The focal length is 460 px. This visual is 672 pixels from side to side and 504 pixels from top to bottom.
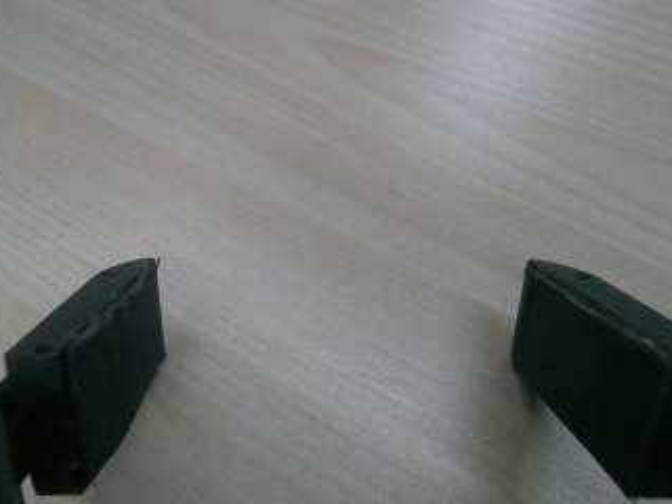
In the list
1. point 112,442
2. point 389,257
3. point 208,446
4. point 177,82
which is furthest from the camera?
point 177,82

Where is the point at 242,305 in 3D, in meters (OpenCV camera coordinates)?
(-0.023, 0.013, 0.109)

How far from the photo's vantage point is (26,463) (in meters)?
0.06

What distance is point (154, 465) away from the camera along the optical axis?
0.09m

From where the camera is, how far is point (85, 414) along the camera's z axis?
0.06 meters

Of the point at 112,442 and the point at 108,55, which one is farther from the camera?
the point at 108,55

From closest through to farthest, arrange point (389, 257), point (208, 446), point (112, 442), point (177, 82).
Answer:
1. point (112, 442)
2. point (208, 446)
3. point (389, 257)
4. point (177, 82)

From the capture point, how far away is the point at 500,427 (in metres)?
0.10

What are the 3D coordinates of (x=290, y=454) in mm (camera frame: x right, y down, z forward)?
(-10, 42, 95)

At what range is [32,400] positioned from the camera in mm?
56

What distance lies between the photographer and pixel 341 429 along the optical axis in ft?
0.32

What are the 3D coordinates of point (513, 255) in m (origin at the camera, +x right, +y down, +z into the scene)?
(0.045, 0.001, 0.122)

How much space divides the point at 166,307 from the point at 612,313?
89 mm

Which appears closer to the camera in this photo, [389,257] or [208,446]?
[208,446]

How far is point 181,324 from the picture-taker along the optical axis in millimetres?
106

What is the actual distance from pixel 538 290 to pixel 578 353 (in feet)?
0.04

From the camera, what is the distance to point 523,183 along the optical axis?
134 mm

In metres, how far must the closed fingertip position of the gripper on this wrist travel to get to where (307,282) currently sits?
0.006

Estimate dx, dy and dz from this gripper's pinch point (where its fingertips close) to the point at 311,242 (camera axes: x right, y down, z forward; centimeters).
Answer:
(-0.5, -0.9, 0.6)

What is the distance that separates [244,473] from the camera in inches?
3.62

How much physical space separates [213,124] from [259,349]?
0.07 meters

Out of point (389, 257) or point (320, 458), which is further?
point (389, 257)

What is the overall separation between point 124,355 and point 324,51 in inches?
4.83

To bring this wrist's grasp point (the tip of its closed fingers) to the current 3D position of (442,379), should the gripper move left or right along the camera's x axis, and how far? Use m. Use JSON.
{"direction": "right", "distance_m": 0.025}

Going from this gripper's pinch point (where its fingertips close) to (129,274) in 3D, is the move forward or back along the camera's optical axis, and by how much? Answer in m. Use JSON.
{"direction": "back", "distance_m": 0.035}

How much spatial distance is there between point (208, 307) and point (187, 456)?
1.31 inches

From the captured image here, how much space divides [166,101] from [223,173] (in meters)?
0.04
